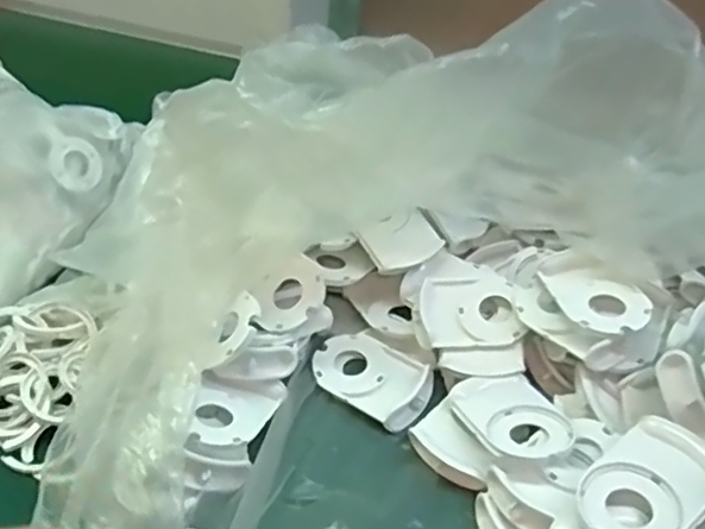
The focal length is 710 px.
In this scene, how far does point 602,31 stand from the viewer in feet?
1.565

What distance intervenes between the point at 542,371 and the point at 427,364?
82 millimetres

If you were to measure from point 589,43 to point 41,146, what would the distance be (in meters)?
0.425

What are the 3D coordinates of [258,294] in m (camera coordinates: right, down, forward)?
(-0.067, 0.021, 0.505)

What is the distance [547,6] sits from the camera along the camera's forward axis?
0.498 meters

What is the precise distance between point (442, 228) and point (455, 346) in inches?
3.96

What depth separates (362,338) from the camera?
0.523 m

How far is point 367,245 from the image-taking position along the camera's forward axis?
530 millimetres

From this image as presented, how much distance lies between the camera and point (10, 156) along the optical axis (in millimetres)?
564

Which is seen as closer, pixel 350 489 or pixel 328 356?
pixel 350 489

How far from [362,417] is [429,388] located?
0.055 meters

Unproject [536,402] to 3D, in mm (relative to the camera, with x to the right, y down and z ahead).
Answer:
(120, 90, 463)

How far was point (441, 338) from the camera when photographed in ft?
1.640

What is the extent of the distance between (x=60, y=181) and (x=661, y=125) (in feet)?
1.502

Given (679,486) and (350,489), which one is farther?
(350,489)

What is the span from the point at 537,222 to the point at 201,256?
0.868 feet

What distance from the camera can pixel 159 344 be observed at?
16.95 inches

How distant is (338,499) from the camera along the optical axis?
0.424 metres

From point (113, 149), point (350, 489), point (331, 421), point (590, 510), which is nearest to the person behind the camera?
point (590, 510)

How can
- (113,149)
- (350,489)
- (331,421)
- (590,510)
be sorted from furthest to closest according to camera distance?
1. (113,149)
2. (331,421)
3. (350,489)
4. (590,510)

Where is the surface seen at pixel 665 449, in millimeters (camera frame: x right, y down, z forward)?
(175, 104, 399)

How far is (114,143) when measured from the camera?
617 millimetres

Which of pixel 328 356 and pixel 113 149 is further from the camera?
pixel 113 149
